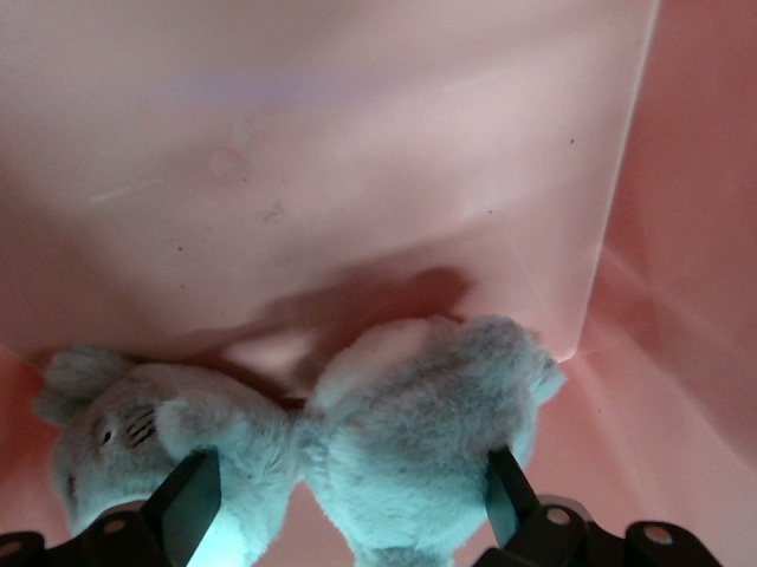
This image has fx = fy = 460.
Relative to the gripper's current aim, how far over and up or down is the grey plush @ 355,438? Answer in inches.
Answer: 0.1 inches to the right, then 0.7 inches up
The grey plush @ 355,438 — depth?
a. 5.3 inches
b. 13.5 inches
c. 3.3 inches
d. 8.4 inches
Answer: a
